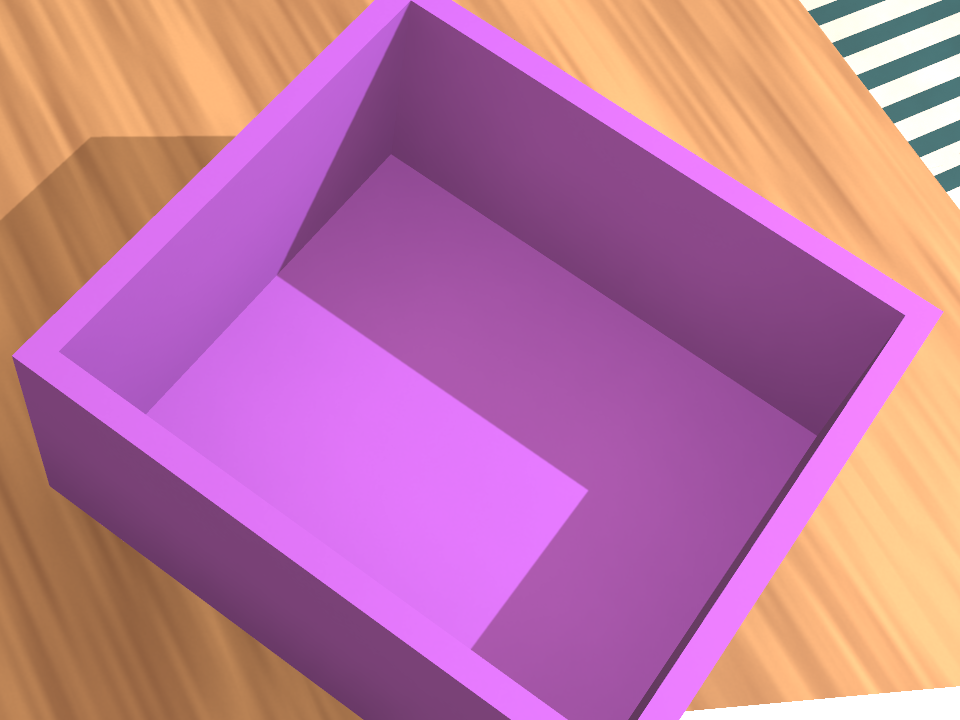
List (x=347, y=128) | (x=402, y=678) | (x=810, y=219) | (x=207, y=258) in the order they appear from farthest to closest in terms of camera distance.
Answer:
(x=810, y=219) > (x=347, y=128) > (x=207, y=258) > (x=402, y=678)

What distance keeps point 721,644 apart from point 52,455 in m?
0.14

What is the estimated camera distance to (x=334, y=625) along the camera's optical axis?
0.937ft

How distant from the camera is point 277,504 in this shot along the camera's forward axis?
0.34 meters

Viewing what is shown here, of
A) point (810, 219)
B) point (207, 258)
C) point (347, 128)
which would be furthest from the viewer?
point (810, 219)

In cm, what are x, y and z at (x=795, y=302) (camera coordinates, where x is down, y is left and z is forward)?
(-1.2, -6.6, 33.1)

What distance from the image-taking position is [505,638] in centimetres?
33.0

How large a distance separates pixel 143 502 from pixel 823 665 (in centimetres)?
14.8

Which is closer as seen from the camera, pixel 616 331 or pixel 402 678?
pixel 402 678

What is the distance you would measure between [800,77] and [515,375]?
12.3 centimetres

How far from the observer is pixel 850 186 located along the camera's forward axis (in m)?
0.40

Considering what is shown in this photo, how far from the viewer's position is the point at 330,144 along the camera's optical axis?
344 millimetres

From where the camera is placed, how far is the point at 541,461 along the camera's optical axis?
350 mm

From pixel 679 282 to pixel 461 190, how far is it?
0.197 feet

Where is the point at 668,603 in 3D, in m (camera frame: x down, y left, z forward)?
(0.052, -0.040, 0.338)

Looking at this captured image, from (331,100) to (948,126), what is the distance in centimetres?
102.2

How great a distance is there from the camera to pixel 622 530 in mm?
344

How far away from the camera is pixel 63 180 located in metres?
0.37

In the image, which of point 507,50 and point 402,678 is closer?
point 402,678

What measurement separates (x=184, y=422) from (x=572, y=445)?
8.6 cm

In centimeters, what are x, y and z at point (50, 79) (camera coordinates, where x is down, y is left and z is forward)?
(-6.9, 10.5, 38.5)

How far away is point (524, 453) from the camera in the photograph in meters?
0.35
